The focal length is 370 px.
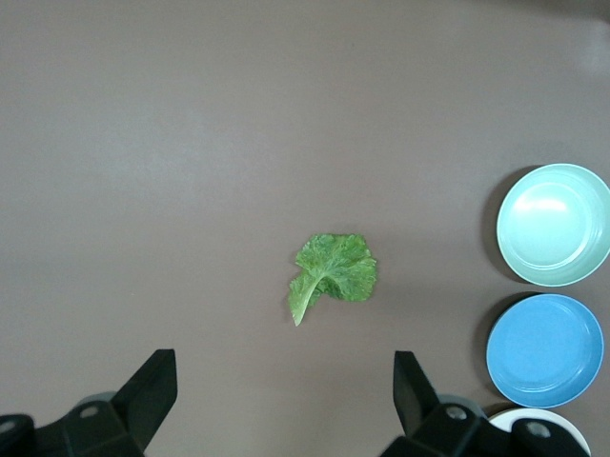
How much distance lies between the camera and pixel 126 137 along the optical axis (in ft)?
1.888

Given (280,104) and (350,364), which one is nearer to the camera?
(280,104)

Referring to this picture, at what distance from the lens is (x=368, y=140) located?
59.0cm

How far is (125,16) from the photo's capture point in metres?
0.557

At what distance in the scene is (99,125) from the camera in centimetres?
57.2

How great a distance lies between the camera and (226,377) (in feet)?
2.037

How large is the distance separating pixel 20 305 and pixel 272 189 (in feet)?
1.481

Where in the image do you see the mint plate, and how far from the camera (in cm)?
(507,228), 59.9 cm

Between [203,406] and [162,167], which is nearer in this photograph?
[162,167]

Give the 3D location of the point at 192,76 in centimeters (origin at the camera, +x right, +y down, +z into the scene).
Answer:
(-18.0, -24.2, 57.0)

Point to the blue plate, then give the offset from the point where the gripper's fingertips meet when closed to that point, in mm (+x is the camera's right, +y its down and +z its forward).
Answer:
[544,350], offset (416, 141, 463)

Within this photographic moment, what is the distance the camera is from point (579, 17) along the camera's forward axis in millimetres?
582

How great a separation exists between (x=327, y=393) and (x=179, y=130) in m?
0.498

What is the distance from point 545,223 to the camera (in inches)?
23.73

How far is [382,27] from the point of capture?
57.3 centimetres

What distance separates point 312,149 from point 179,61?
24.5cm

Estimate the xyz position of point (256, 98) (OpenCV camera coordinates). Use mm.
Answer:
(-80, -210, 577)

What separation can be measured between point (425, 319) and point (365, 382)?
149 millimetres
